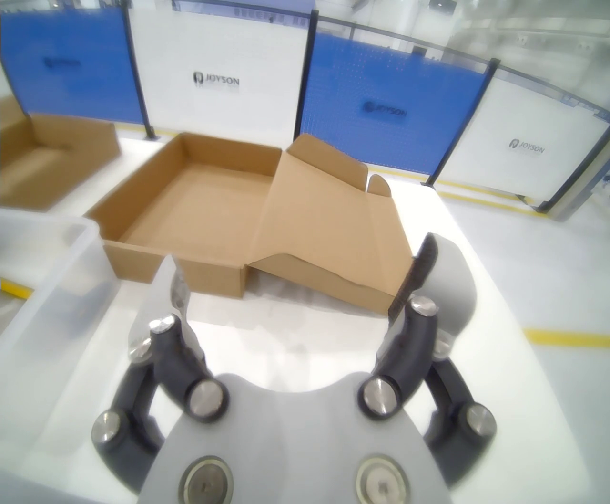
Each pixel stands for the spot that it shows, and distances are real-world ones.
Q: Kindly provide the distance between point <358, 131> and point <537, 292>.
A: 1984 millimeters.
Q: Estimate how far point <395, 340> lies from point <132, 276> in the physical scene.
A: 314 millimeters.
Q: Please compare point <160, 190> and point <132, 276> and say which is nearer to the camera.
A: Point <132, 276>.
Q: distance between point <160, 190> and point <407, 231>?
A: 481 millimeters.
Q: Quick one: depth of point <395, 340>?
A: 75 millimeters.
